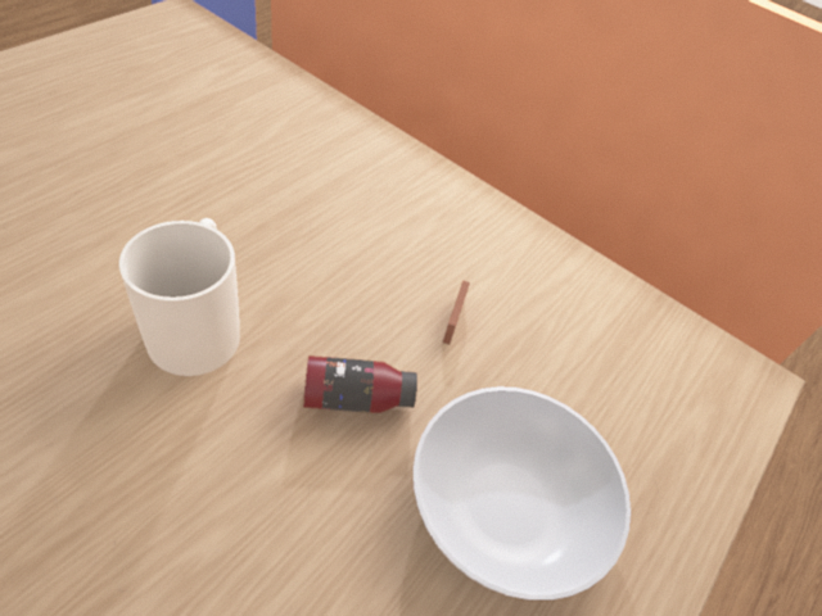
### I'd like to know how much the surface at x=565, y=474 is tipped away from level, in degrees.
33 deg

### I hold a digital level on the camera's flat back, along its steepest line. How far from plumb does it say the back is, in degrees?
50 deg

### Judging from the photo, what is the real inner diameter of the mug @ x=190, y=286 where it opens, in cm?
7.7 centimetres

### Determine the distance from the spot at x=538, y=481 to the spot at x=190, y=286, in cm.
34.2 centimetres

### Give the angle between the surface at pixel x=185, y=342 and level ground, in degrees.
89 deg

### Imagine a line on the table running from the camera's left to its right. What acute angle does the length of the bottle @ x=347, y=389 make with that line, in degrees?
0 deg

